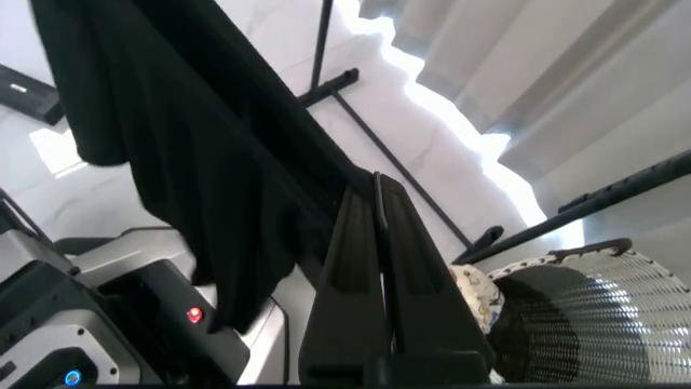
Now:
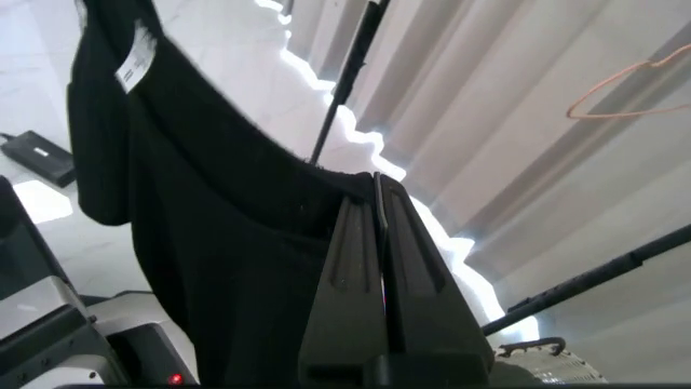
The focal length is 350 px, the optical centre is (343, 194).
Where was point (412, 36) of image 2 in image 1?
out of view
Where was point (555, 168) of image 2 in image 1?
[619, 32]
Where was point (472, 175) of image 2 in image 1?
[508, 57]
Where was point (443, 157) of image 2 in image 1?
[472, 38]
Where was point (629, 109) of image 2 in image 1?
out of view
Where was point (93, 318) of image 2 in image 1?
[75, 270]
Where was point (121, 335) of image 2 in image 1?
[133, 274]
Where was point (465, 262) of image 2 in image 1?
[499, 160]
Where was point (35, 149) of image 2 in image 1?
[11, 86]
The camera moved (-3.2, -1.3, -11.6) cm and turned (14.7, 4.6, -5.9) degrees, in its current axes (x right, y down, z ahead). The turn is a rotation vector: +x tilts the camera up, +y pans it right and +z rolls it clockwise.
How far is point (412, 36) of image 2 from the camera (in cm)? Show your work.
In image 1: out of view, so can't triangulate
Estimated depth ≈ 123.6 cm
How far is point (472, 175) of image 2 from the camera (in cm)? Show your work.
In image 1: (508, 57)
Lens distortion: small
Without the rotation = (508, 57) rotated by (-14.7, -4.6, 5.9) degrees = (474, 170)
Disparity in y = 170 - 175 = -5 px, too small to triangulate
Estimated depth ≈ 123.6 cm
